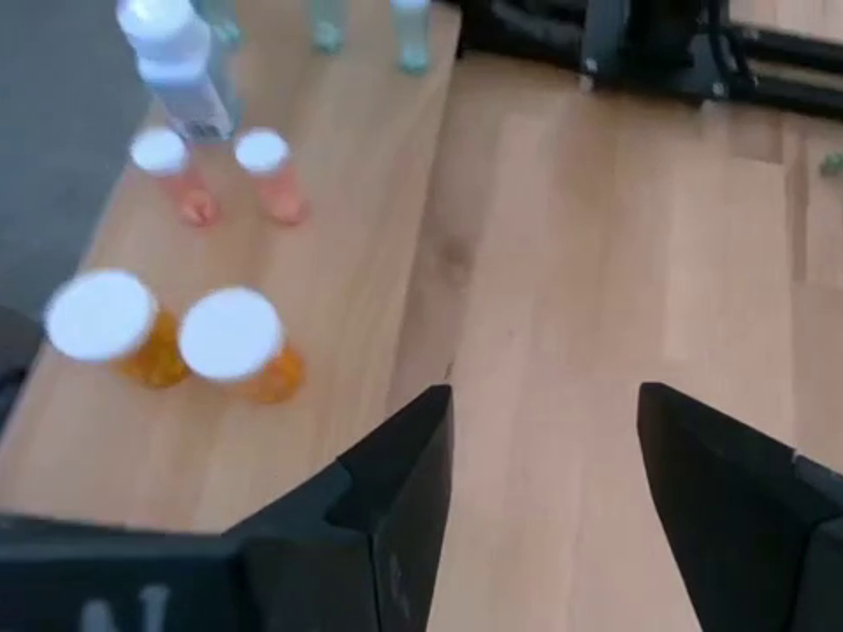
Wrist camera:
Operator: Reading the photo right to left like a line of Arabic text, do you come to the orange-bodied bottle at (160,151) before or after the photo's centre?
[A] after
[B] before
Robot: [A]
Operator: If the robot turned its wrist camera as little as possible so that the white bottle at (180,58) just slipped out of view, would it turn right or left?
[A] right
[B] left
Robot: [A]
